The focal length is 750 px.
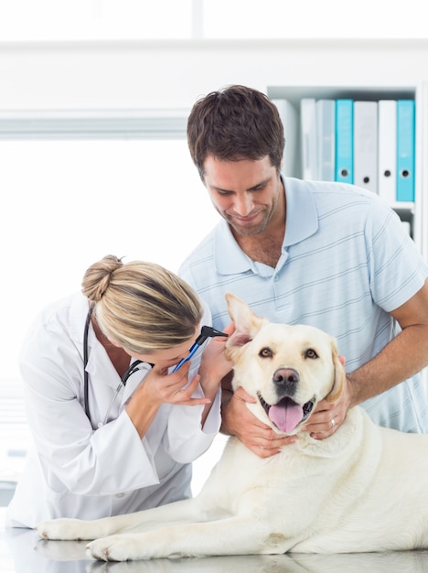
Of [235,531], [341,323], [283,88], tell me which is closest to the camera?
[235,531]

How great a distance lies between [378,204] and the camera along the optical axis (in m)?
1.87

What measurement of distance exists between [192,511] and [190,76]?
73.2 inches

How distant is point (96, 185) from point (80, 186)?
69mm

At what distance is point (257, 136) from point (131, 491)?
0.87 m

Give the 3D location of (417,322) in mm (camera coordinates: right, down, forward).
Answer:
(496, 88, 1831)

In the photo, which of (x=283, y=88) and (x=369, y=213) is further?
(x=283, y=88)

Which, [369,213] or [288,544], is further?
[369,213]

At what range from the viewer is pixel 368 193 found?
192 cm

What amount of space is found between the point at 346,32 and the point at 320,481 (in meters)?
2.22

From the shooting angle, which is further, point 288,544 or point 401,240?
point 401,240

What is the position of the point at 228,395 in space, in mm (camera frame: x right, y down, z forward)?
(35, 266, 1830)

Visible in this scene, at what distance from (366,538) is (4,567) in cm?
72

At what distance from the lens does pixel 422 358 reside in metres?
1.80

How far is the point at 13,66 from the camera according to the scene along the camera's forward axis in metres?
2.99

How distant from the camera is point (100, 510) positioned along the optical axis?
5.82 feet

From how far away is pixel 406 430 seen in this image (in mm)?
1925

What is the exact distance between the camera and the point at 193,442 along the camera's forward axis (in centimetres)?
168

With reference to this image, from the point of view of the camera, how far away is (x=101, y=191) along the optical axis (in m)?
3.33

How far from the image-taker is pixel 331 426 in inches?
63.2

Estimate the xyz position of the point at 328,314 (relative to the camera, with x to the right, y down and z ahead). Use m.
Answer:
(0.28, 0.07, 1.83)

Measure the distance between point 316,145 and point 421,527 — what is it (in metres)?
1.64

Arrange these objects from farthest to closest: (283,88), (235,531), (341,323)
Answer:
(283,88) > (341,323) > (235,531)
